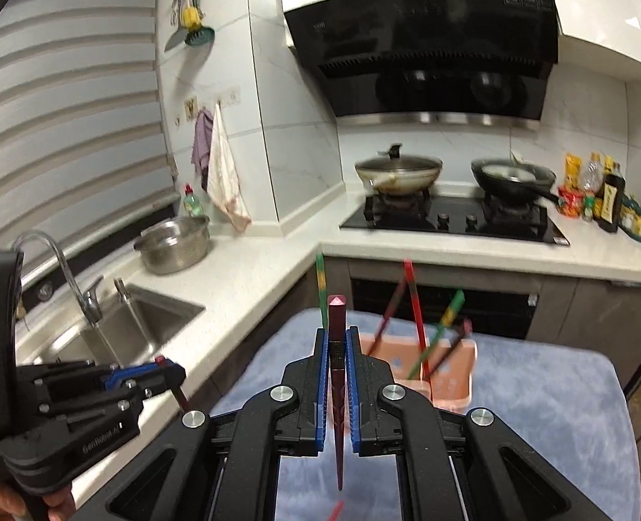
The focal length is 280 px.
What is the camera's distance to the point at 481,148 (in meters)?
1.016

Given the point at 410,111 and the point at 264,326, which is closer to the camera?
the point at 264,326

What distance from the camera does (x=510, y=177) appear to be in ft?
2.365

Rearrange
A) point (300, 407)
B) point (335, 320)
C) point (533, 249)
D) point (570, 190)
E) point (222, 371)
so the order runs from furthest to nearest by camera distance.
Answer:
point (570, 190)
point (533, 249)
point (222, 371)
point (335, 320)
point (300, 407)

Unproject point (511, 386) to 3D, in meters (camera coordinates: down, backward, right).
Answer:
(0.201, -0.349, 0.303)

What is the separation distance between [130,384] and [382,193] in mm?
1035

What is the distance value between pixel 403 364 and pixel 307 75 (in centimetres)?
107.9

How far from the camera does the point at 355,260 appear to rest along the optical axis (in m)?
0.855

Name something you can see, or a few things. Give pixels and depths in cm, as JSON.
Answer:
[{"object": "basket", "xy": [452, 372], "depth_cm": 30.9}]

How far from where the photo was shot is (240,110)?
77.7cm

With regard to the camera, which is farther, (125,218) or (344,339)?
(125,218)

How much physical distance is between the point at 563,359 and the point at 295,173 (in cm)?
95.5

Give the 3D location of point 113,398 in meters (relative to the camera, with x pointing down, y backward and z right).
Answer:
(0.069, -0.105, -0.108)

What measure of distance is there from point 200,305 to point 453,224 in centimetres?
77.3

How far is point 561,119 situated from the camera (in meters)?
0.773

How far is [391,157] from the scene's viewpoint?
933 millimetres

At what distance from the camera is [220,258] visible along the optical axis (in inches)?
33.71

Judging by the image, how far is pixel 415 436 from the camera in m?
0.059
